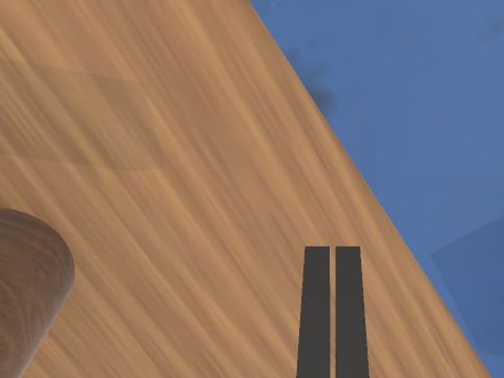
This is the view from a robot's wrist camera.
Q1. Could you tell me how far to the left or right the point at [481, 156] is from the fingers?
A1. 1.6 inches right.

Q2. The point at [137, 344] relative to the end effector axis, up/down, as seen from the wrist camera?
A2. 2.0 inches down.

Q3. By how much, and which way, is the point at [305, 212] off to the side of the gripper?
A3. 0.3 inches left.

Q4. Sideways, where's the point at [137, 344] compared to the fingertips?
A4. 2.2 inches left.

